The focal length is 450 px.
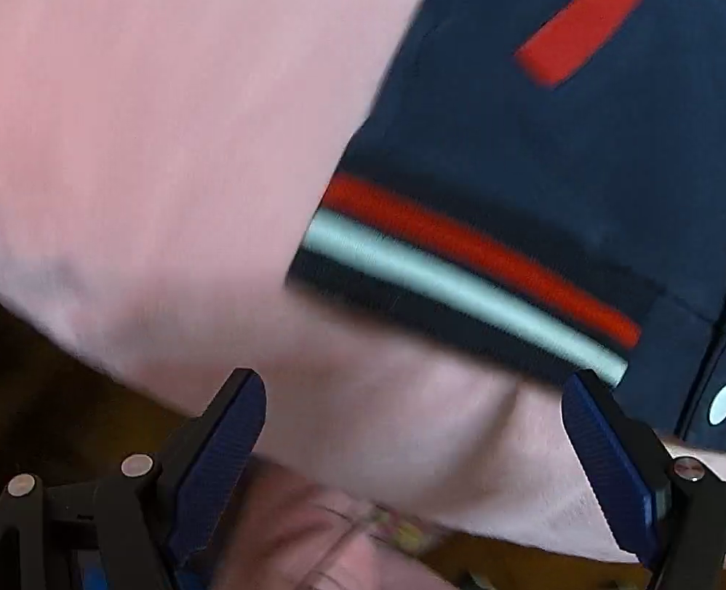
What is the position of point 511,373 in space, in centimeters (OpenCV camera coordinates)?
(4.9, 2.7, 14.5)

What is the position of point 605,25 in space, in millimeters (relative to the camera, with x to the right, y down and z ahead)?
(93, -104, 134)

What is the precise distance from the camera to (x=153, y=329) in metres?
0.147

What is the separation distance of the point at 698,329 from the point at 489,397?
83 mm

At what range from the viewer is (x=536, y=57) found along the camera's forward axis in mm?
133

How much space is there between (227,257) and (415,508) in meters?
0.115

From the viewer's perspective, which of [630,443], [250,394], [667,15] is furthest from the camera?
[667,15]

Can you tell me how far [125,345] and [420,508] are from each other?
126 millimetres

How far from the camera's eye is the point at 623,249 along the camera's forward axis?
131 mm

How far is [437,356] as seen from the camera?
5.68 inches

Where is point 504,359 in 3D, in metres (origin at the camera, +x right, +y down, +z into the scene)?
(0.044, 0.021, 0.137)

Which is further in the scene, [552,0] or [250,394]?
[552,0]

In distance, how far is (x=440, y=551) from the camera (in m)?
0.694

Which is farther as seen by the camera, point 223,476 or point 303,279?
point 303,279

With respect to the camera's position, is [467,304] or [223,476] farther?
[467,304]

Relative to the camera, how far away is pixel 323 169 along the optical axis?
0.139 m

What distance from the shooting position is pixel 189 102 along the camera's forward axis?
13.7cm

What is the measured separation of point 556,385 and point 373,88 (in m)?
0.116

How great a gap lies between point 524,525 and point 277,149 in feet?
0.575

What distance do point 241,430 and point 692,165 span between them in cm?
17.3

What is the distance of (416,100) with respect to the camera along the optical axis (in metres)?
0.134

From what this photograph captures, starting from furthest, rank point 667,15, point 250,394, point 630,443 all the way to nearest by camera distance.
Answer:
point 667,15 > point 250,394 > point 630,443

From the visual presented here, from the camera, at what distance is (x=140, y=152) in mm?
138
